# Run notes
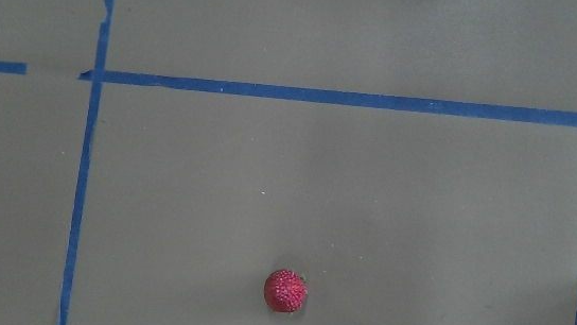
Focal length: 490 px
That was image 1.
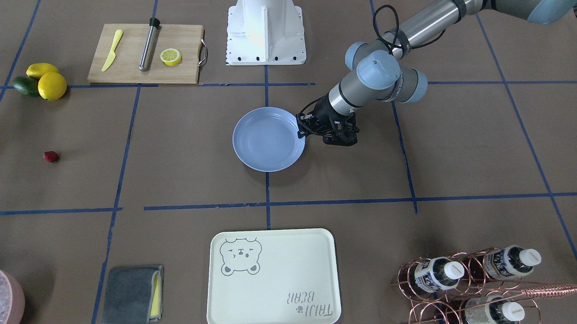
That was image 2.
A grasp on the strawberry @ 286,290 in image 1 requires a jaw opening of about 0.03 m.
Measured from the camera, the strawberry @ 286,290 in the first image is 0.35 m away.
